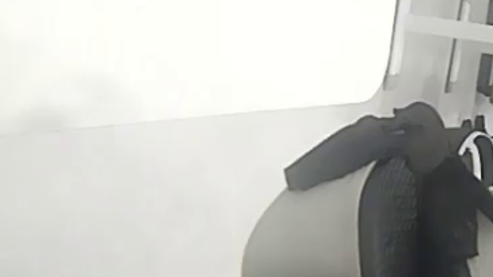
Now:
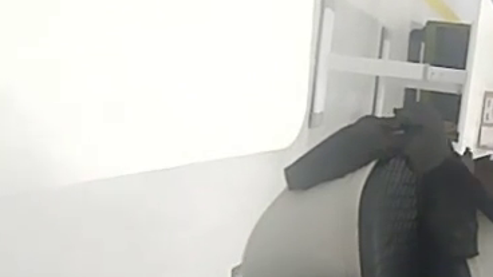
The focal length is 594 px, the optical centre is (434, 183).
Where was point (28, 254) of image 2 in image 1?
[108, 198]
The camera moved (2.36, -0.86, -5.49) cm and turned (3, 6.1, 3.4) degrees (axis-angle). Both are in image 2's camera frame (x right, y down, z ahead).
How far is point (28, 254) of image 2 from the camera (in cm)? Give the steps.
Match in image 1: (108, 198)
Lens distortion: small
Without the rotation = (108, 198) rotated by (-3, -6.1, -3.4) degrees = (21, 254)
Disparity in x = 21 - 28 = -7 px, too small to triangulate
Estimated depth: about 114.5 cm
